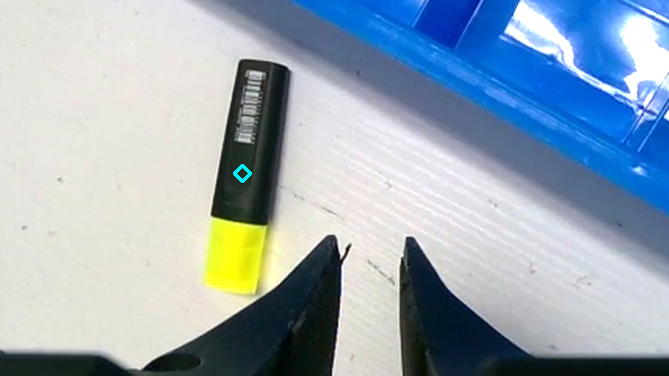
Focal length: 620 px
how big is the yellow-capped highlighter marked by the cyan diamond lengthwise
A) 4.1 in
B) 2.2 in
A
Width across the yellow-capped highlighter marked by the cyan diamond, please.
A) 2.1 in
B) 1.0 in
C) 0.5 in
B
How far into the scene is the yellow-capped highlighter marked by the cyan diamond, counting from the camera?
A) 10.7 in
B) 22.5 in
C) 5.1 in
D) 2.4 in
A
